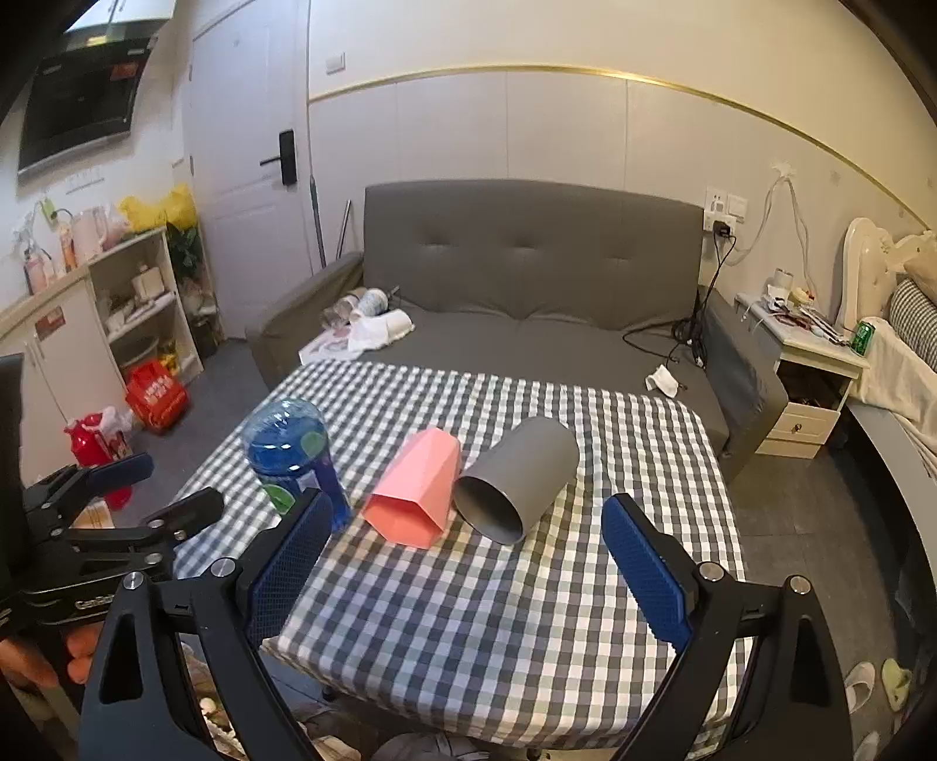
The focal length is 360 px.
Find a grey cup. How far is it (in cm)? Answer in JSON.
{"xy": [509, 487], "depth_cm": 24.8}
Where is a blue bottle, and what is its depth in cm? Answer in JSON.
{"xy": [284, 437], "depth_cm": 23.7}
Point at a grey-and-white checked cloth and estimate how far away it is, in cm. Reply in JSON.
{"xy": [528, 643], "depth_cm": 20.7}
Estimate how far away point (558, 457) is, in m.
0.283
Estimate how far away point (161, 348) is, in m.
1.358
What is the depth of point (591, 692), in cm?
16.9
